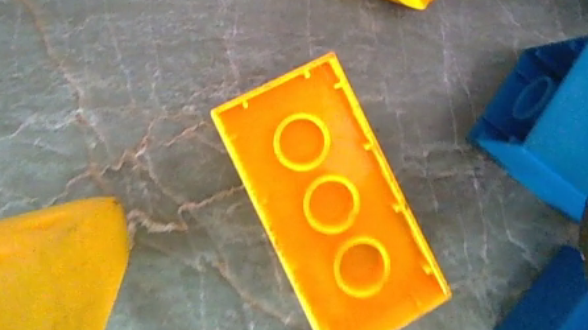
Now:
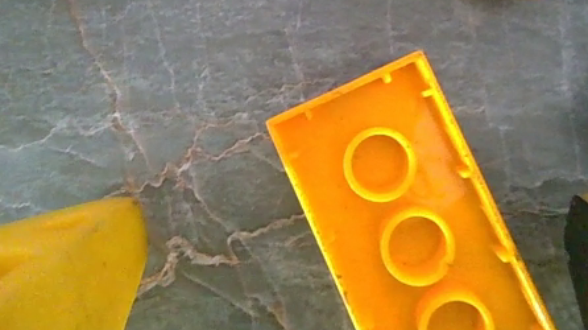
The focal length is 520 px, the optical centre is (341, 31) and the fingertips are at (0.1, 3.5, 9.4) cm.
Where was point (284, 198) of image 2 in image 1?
[224, 174]
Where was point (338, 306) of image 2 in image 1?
[270, 258]
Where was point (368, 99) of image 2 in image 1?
[292, 91]
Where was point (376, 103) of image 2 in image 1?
[298, 94]
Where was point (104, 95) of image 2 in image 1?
[68, 94]
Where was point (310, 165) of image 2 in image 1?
[247, 145]
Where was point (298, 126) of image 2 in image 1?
[237, 114]
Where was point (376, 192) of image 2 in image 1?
[299, 163]
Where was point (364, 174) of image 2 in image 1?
[290, 150]
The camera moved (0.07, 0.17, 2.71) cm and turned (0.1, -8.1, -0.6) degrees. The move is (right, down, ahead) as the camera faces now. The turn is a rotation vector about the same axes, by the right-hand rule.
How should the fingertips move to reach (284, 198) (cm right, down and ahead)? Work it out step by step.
In image 1: (224, 174)
Lens distortion: small
Corrected for the turn = (224, 174) rotated by (-0.1, 8.1, 0.6) degrees = (298, 171)
Shift in y = 171 - 198 = -27 px
Pixels from centre = 171 - 31 = 140 px
Depth = (focal length * move down - pixels from centre * move ahead) / shift = (520 * 0.17 - 140 * 2.71) / (-27) = (88.4 - 379.4) / (-27) = -291 / (-27) = 10.8 cm
Right of the camera = (x - centre x) * depth / focal length = (284 - 341) * 10.8 / 520 = -1.2 cm
Down from the camera = (y - centre y) * depth / focal length = (198 - 31) * 10.8 / 520 = 3.5 cm
From the fingertips = (right, down, depth) - fingertips = (-1.2, 3.5, 10.8) - (0.1, 3.5, 9.4) = (-1.3, 0.0, 1.4) cm
Between the fingers? maybe
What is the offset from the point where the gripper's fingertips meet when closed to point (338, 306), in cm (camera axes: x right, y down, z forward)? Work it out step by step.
In image 1: (270, 258)
Lens distortion: small
Corrected for the turn = (270, 258) rotated by (-0.1, 8.1, 0.6) degrees = (342, 257)
Shift in y = 257 - 306 = -49 px
Pixels from centre = 257 - 31 = 226 px
Depth = (focal length * move down - pixels from centre * move ahead) / shift = (520 * 0.17 - 226 * 2.71) / (-49) = (88.4 - 612.46) / (-49) = -524.06 / (-49) = 10.7 cm
Right of the camera = (x - centre x) * depth / focal length = (338 - 341) * 10.7 / 520 = -0.1 cm
Down from the camera = (y - centre y) * depth / focal length = (306 - 31) * 10.7 / 520 = 5.7 cm
From the fingertips = (right, down, depth) - fingertips = (-0.1, 5.7, 10.7) - (0.1, 3.5, 9.4) = (-0.2, 2.2, 1.3) cm
Between the fingers? no
